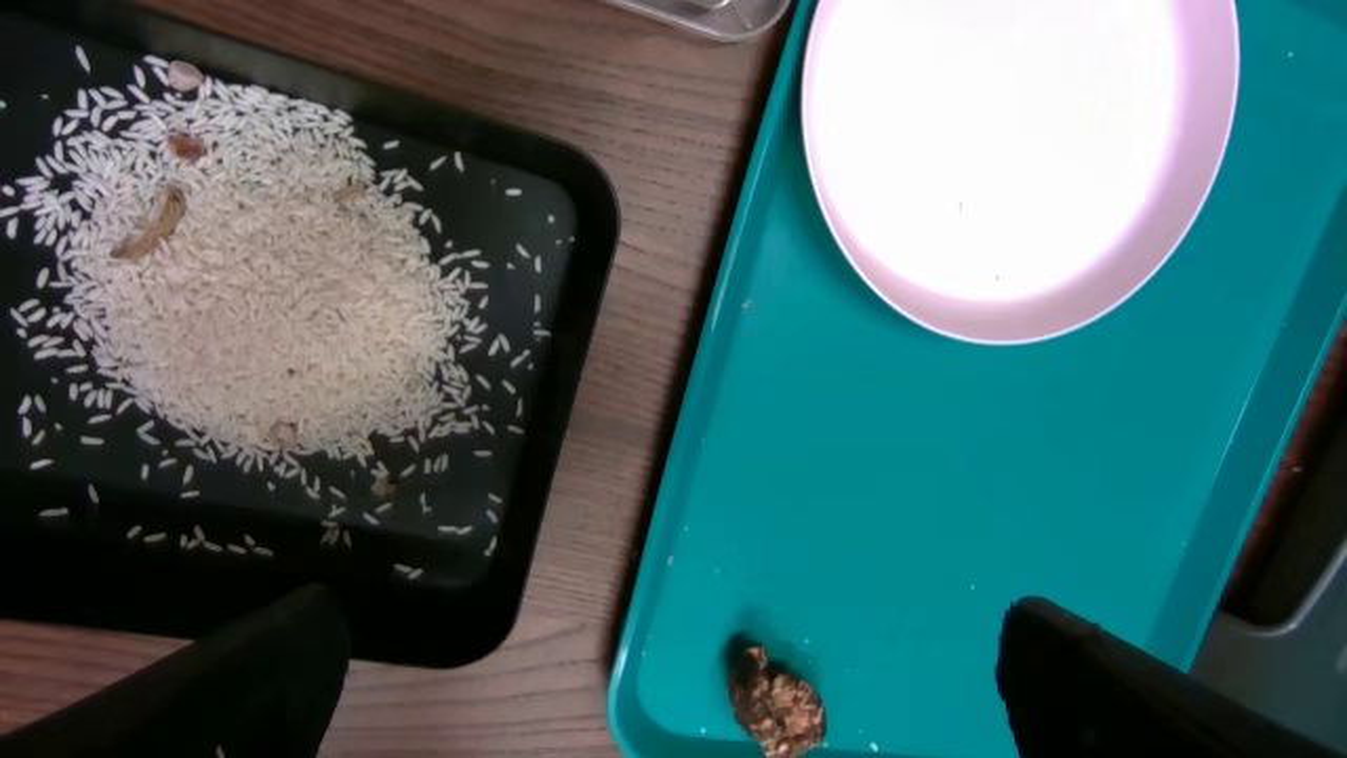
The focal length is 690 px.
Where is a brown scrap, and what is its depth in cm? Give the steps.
Pixel: (171, 211)
Edge pixels: (127, 260), (183, 194)
Span in the image = sqrt((183 - 127)^2 + (260 - 194)^2) = 87 px
Physical span: about 2.8 cm
Distance = focal length * physical span / span in the image = 690 * 2.8 / 87 = 22.2 cm
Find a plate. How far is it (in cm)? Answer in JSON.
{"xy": [1017, 123], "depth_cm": 27.8}
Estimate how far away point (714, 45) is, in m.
0.252
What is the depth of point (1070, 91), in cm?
28.0
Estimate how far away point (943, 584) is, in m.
0.325
